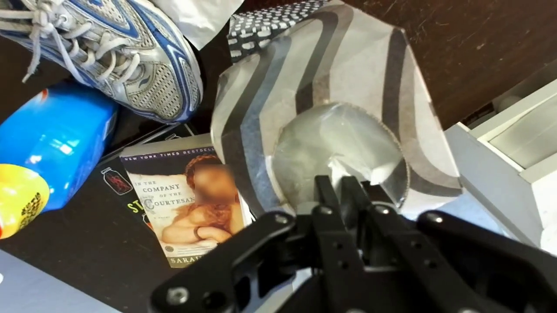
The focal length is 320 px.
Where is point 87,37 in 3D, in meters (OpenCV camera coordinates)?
(-0.176, -0.110, 0.291)

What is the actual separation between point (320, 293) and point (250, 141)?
89mm

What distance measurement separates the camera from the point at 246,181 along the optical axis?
0.554 feet

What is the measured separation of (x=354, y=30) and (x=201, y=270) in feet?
0.44

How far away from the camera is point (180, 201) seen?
16.41 inches

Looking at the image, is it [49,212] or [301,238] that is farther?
[49,212]

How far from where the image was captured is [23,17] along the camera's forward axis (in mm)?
250

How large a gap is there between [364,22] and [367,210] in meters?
0.10

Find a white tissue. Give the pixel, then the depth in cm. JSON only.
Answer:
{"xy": [334, 164], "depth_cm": 16.4}

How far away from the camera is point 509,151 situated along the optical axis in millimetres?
796

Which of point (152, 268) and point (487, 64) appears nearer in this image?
point (487, 64)

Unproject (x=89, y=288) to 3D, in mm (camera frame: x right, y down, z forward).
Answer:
(-337, 228, 562)

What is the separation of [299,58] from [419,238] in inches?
4.44

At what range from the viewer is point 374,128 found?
0.16m

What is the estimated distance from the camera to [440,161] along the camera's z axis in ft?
0.56

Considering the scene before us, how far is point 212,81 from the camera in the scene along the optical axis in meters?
0.41

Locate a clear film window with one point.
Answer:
(300, 143)

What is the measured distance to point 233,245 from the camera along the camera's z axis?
4.12 inches

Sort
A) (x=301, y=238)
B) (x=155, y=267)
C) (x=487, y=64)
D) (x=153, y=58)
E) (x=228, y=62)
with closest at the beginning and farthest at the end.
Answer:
(x=301, y=238), (x=153, y=58), (x=228, y=62), (x=487, y=64), (x=155, y=267)
